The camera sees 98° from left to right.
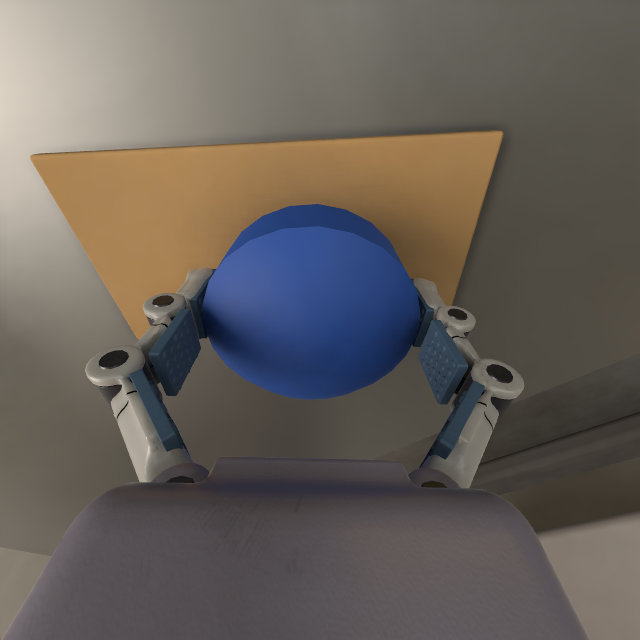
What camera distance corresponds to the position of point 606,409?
1568mm

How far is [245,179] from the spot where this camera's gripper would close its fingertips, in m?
0.070

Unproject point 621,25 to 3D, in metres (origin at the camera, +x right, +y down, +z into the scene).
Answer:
(0.124, -0.121, 0.113)

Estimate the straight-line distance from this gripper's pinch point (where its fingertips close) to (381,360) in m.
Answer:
0.047

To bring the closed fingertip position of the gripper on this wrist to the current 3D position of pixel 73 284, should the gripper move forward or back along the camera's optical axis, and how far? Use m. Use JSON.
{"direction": "forward", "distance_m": 0.047}

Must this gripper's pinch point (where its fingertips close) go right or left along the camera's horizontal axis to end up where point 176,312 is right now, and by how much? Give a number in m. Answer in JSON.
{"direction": "left", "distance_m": 0.053}

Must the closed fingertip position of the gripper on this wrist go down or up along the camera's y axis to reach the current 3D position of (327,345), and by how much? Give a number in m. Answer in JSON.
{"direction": "down", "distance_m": 0.021}

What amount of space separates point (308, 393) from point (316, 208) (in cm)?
8.0

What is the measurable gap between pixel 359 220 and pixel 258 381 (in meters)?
0.084

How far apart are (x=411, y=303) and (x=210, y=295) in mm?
81

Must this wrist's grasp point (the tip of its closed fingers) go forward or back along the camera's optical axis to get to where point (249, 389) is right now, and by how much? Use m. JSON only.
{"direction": "forward", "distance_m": 0.115}

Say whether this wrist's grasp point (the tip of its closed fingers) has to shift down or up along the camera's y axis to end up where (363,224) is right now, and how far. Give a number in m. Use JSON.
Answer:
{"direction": "up", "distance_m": 0.028}

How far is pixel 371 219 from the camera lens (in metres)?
0.153

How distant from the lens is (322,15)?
0.365 feet

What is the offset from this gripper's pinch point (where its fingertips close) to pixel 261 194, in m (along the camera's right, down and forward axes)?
(-0.027, -0.055, 0.005)

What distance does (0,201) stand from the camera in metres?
0.154

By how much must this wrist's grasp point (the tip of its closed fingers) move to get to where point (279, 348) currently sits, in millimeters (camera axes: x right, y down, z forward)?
(-12, 22, -35)

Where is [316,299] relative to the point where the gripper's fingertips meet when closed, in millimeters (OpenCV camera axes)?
(2, 4, -43)

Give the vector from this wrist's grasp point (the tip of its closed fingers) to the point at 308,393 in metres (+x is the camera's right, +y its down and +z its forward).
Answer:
(-0.002, 0.044, -0.015)

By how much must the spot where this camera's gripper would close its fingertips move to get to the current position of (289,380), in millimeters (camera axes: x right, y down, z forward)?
(-9, 37, -23)
